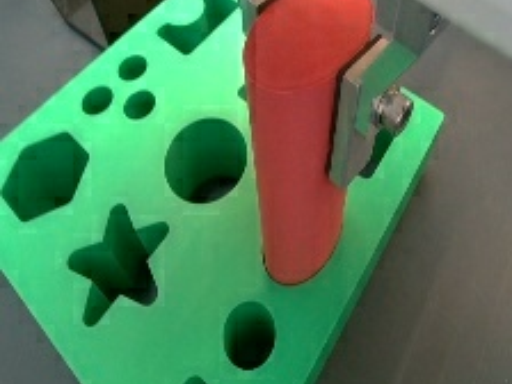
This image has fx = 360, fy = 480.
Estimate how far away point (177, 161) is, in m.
0.243
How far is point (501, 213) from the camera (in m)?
0.263
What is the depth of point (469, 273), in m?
0.244
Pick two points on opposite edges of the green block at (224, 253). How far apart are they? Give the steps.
Actual size ≈ 23.2 cm
Edges: (19, 129), (342, 325)
Size in the image = √((342 − 19)² + (325 − 129)²) = 378 px
